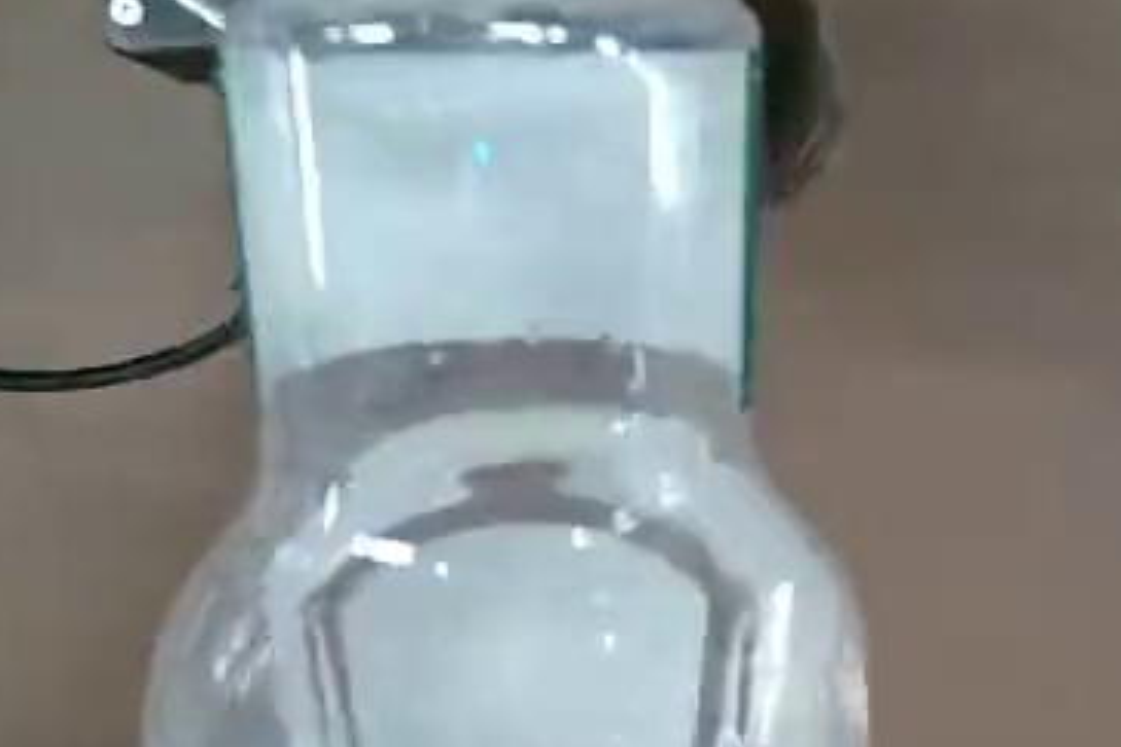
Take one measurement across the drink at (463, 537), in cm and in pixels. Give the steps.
True size ≈ 6.2 cm
Edge pixels: (220, 537), (819, 537)
Size in the image = 819 − 220 = 599 px
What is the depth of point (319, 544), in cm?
11.5
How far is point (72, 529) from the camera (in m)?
0.616
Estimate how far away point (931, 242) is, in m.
0.506
